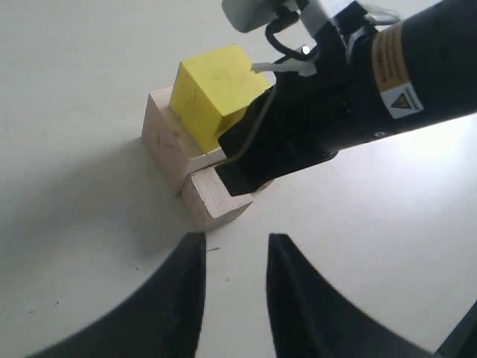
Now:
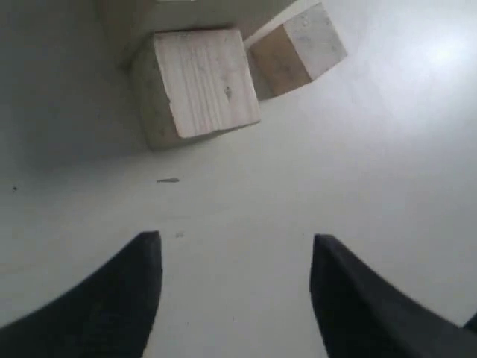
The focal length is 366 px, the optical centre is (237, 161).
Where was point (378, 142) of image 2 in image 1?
[344, 200]
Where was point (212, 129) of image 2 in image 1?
[228, 210]
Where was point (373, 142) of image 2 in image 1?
[340, 200]
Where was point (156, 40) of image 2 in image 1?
[192, 176]
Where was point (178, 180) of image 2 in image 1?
[219, 247]
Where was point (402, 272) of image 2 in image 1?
[392, 284]
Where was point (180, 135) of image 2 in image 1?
[212, 217]
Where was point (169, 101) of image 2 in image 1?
[203, 202]
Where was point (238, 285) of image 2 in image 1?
hidden
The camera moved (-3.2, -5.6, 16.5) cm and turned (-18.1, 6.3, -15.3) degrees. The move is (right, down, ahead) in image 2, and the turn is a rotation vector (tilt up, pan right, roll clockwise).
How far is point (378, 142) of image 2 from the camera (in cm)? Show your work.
Match in image 1: (344, 200)
Lens distortion: small
Without the rotation = (344, 200) rotated by (18.1, -6.3, 15.3) degrees = (304, 106)
Shift in x = 304 - 378 = -74 px
Pixels from centre = 304 - 237 = 67 px
Depth = (focal length * move right - pixels from centre * move ahead) / shift = (366 * (-3.2) - 67 * 16.5) / (-74) = (-1171.2 - 1105.5) / (-74) = -2276.7 / (-74) = 30.8 cm
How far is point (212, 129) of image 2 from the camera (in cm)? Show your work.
Match in image 1: (228, 210)
Lens distortion: small
Without the rotation = (228, 210) rotated by (18.1, -6.3, 15.3) degrees = (190, 85)
Shift in y = 85 - 129 = -44 px
Pixels from centre = 85 - 161 = -76 px
Depth = (focal length * move down - pixels from centre * move ahead) / shift = (366 * (-5.6) - (-76) * 16.5) / (-44) = (-2049.6 - (-1254)) / (-44) = -795.6 / (-44) = 18.1 cm
